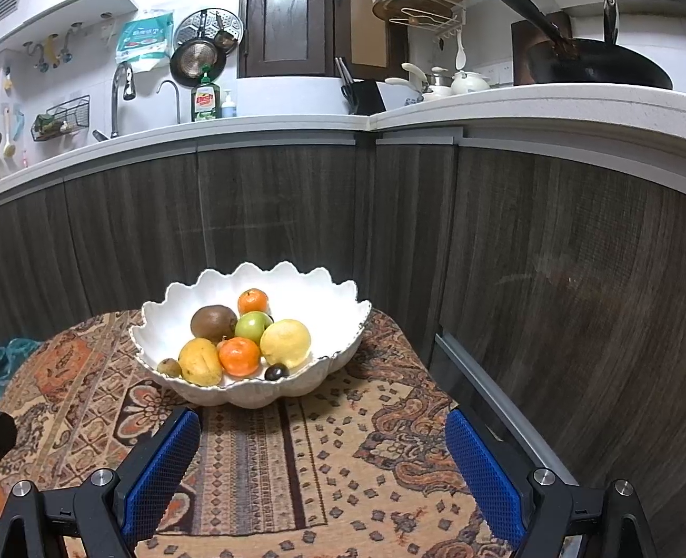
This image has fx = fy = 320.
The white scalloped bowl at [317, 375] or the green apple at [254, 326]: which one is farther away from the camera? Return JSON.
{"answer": "green apple"}
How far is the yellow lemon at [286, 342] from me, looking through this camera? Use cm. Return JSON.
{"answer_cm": 33}
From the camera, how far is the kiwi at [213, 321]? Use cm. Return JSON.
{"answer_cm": 37}
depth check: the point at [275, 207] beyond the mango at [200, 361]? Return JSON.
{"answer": true}
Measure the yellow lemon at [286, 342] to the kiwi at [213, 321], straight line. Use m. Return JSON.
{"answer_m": 0.10}
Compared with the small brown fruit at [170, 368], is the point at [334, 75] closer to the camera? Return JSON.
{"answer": false}
